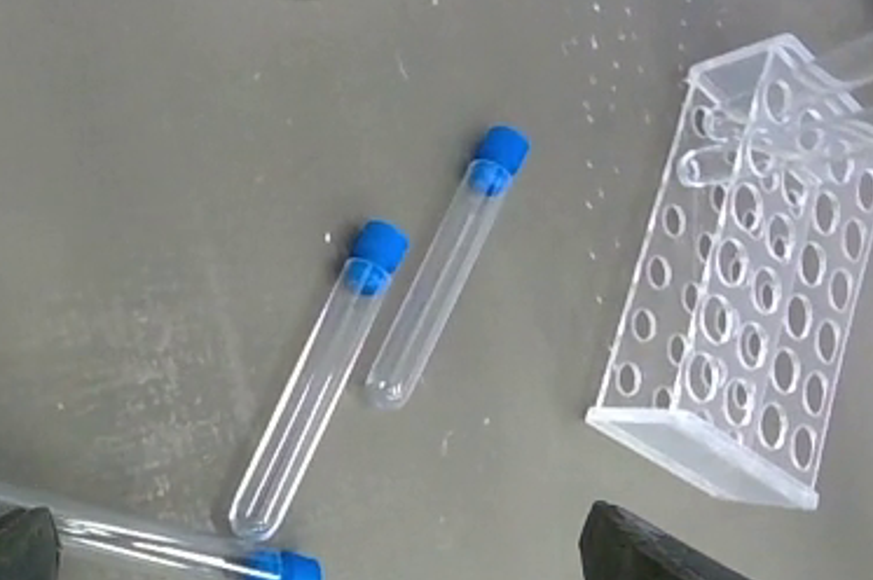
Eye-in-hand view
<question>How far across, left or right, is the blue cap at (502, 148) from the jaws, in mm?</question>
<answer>51 mm right</answer>
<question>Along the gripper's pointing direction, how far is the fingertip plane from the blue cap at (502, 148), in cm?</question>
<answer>13.9 cm</answer>
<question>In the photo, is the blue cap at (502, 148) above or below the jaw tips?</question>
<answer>above</answer>
